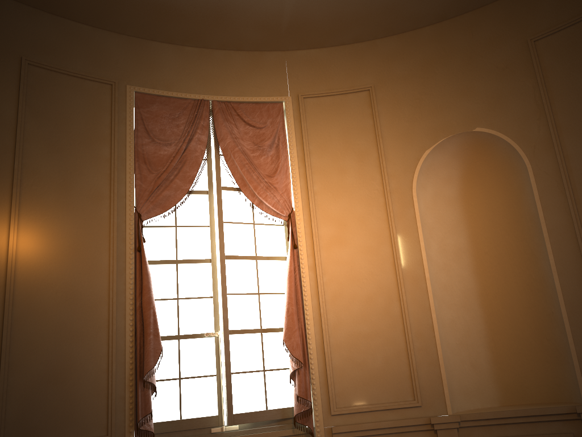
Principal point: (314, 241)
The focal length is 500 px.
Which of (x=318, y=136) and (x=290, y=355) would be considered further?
(x=318, y=136)

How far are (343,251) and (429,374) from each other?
120cm

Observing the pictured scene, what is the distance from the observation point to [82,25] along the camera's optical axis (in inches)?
165

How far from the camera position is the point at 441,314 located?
4178 millimetres

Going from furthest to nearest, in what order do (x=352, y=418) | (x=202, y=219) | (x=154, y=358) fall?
(x=202, y=219) → (x=352, y=418) → (x=154, y=358)

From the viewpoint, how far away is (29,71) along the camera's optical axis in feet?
12.5

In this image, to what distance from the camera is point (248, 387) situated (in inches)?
157

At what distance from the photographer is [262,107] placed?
15.1 ft

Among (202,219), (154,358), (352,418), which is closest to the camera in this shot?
(154,358)

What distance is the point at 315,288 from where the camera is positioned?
4158 mm

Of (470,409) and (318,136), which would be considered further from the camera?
(318,136)

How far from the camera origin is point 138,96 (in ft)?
14.0

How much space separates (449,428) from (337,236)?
172 centimetres

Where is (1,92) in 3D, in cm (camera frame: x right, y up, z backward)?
(-225, 107, -363)

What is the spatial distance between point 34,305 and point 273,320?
177 cm

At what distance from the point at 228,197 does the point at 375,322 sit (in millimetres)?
1652

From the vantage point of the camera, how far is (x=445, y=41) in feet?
14.9

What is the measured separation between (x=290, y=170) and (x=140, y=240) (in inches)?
55.5

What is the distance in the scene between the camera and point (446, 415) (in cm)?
381

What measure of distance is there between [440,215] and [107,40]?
3.25 m

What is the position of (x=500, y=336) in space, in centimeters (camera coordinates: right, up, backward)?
(157, -80, -425)

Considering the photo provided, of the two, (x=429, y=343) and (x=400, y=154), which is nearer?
(x=429, y=343)

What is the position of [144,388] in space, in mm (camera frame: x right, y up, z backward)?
(-1201, -1033, -3556)
